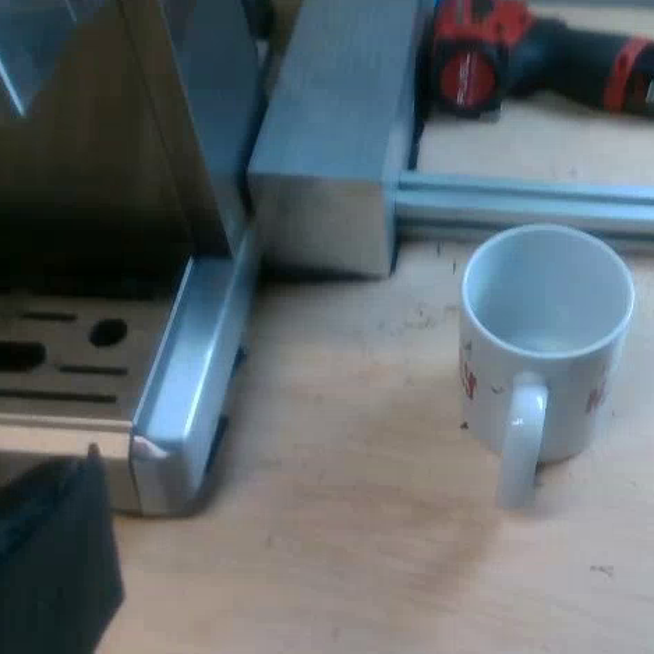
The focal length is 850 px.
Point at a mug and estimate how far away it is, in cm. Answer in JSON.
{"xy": [544, 333], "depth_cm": 47.4}
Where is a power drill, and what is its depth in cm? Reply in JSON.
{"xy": [565, 62], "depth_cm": 62.1}
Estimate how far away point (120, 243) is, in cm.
47.4
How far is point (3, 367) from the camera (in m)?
0.44
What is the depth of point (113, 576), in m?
0.10
